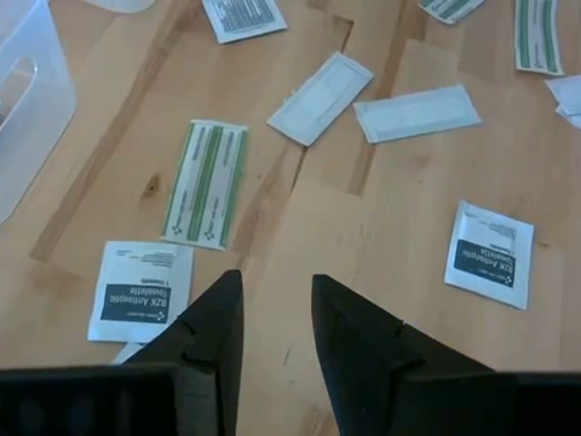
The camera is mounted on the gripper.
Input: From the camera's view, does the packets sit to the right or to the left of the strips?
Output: right
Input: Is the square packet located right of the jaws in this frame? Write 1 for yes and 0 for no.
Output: 0
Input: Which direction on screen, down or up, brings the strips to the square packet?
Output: down
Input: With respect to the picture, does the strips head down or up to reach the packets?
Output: down
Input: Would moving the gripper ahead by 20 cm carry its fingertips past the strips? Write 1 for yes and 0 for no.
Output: 1
